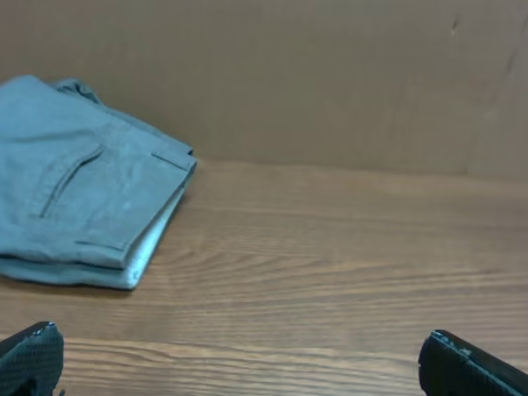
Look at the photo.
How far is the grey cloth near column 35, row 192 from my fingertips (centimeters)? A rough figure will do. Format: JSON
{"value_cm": 34}
